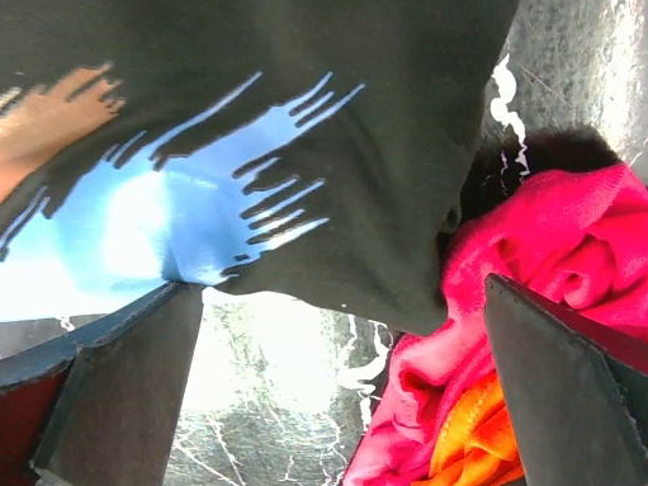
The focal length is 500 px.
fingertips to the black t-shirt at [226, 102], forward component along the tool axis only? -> 1.8 cm
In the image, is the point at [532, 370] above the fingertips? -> no
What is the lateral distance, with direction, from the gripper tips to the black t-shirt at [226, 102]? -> left: 2.7 cm
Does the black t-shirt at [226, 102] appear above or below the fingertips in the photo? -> above
